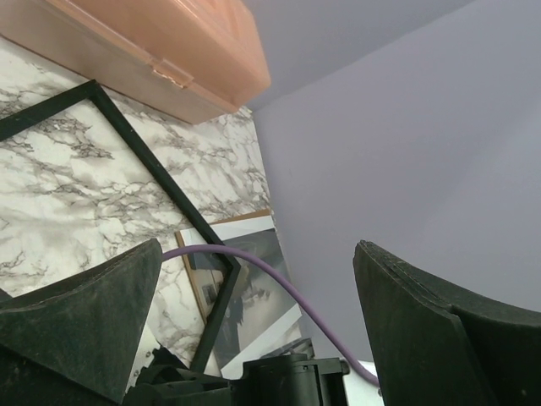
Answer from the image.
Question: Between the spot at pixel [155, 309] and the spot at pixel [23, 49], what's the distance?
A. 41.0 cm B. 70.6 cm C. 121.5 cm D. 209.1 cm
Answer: A

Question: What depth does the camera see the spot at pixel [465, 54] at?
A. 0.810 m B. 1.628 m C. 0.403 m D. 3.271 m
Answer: A

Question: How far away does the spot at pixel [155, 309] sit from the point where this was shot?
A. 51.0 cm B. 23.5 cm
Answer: A

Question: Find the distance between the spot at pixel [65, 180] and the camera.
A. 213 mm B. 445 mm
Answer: B

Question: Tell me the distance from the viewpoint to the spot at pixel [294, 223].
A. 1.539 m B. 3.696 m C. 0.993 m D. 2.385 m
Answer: C

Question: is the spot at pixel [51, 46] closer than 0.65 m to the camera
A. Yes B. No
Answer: A

